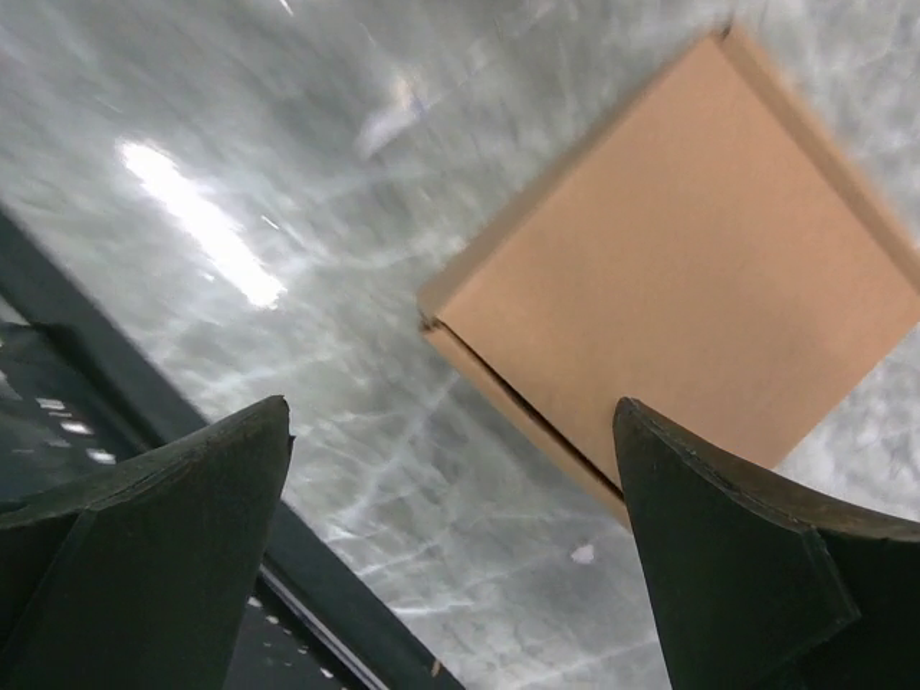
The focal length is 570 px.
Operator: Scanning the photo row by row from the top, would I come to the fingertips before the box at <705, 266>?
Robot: No.
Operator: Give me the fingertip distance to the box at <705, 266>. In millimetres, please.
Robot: 79 mm.
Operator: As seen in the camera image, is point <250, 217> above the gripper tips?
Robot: Yes.
